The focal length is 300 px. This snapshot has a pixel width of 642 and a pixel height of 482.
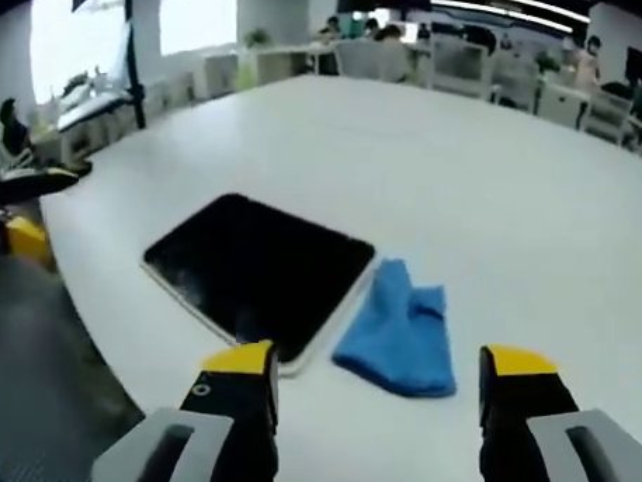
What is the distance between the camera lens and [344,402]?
7.41 inches

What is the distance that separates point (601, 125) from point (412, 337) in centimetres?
315.7

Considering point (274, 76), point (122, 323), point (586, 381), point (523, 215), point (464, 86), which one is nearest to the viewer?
point (586, 381)

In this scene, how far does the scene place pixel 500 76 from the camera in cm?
201.9

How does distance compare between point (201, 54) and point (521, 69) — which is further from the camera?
point (201, 54)

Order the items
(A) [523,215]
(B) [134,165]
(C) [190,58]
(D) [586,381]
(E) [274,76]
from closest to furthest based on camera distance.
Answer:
(D) [586,381] → (A) [523,215] → (B) [134,165] → (E) [274,76] → (C) [190,58]

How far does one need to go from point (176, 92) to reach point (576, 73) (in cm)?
609.8

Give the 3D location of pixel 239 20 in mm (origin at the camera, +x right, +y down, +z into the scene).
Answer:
(-1807, -4246, 4532)

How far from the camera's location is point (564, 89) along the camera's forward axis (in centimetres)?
174.4

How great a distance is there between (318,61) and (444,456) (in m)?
4.27

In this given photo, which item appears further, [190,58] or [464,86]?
[190,58]

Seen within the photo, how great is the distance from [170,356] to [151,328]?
0.04 m

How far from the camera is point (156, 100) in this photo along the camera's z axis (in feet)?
12.74

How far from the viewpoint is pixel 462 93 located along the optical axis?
179.7cm

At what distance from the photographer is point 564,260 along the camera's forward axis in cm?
26.8

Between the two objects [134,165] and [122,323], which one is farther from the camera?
[134,165]

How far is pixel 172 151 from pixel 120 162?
0.461 feet

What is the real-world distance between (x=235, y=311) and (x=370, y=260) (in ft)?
0.45

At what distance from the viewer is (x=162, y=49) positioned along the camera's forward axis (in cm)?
373.8

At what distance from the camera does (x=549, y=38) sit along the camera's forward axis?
3149mm

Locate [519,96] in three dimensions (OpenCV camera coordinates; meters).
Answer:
(1.774, -1.311, 2.026)

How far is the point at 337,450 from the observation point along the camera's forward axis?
0.527 ft

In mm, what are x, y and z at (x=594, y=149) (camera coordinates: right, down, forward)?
(817, -262, 578)
